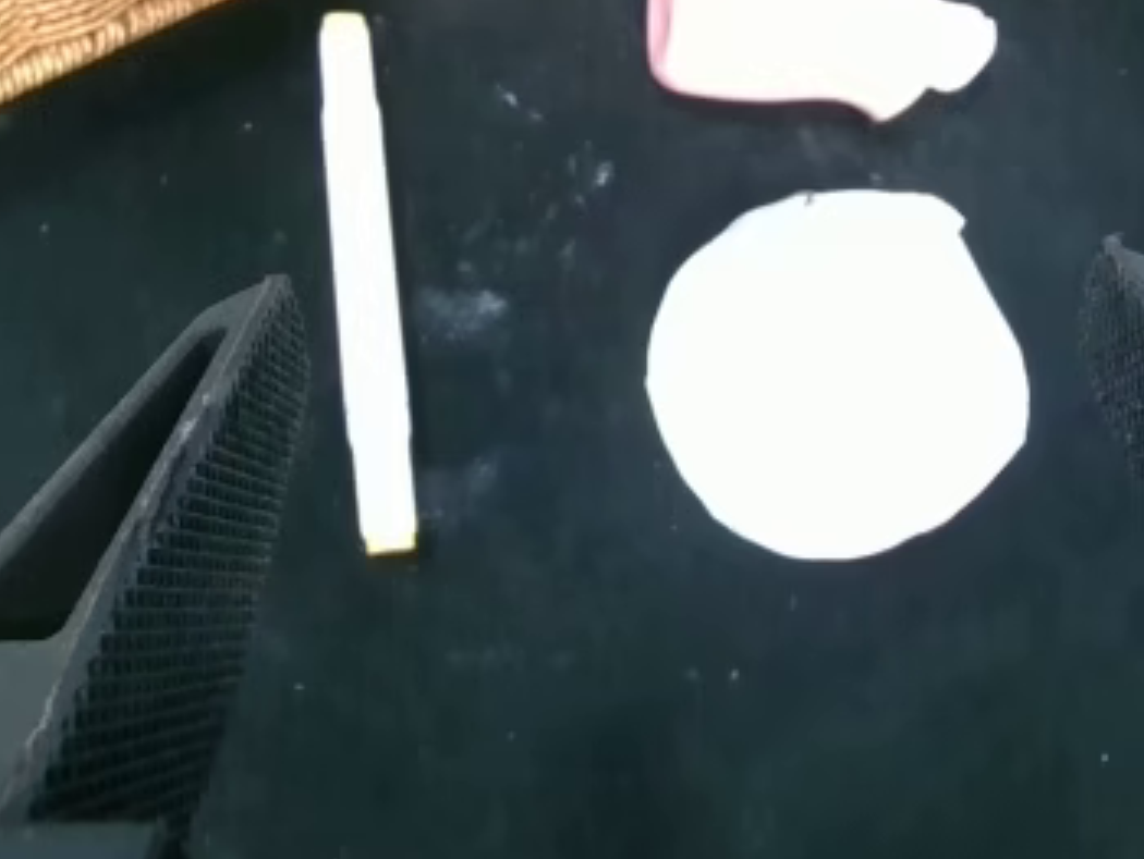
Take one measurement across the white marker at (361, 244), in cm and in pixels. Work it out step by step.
Real size ~ 15.1 cm
Edges: (340, 13), (389, 550)
Size in pixels = sqrt((389 - 340)**2 + (550 - 13)**2) = 539 px
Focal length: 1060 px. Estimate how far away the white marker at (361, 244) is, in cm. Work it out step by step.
Distance from the camera = focal length * real size / size in pixels = 1060 * 15.1 / 539 = 29.7 cm
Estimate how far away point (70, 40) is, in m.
0.279
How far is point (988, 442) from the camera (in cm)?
29.5
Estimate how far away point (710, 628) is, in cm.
29.0
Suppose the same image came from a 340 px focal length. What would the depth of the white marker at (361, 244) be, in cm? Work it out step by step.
Distance from the camera = focal length * real size / size in pixels = 340 * 15.1 / 539 = 9.5 cm
